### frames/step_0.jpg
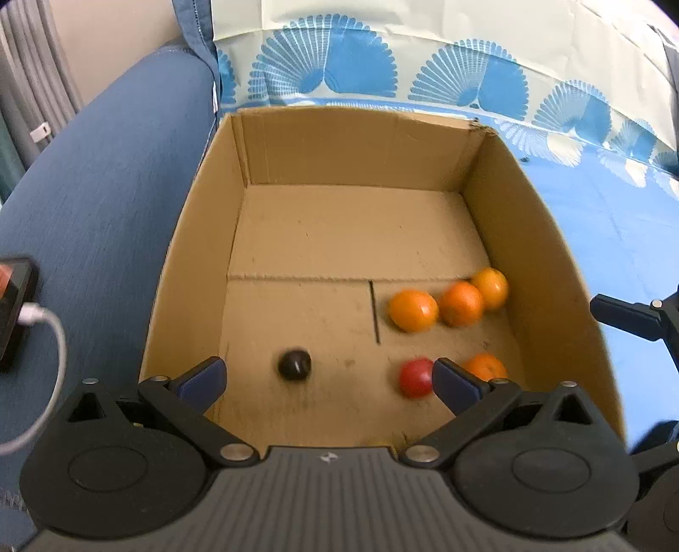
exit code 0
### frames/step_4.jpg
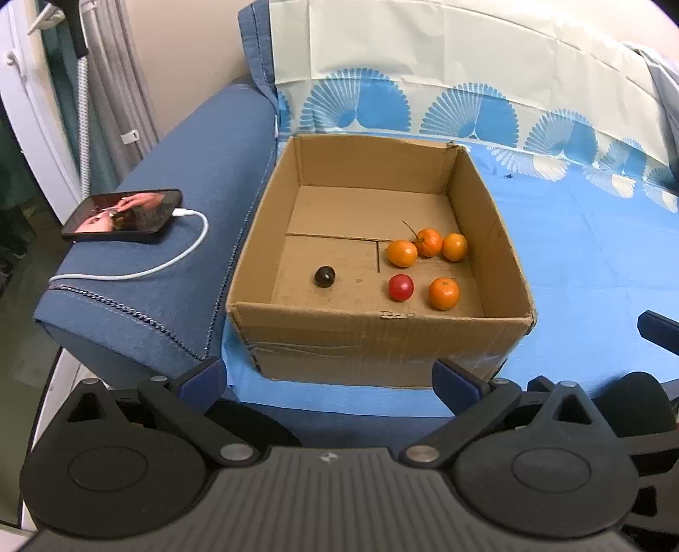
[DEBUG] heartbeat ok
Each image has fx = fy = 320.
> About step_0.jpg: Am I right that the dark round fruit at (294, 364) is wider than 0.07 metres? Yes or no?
no
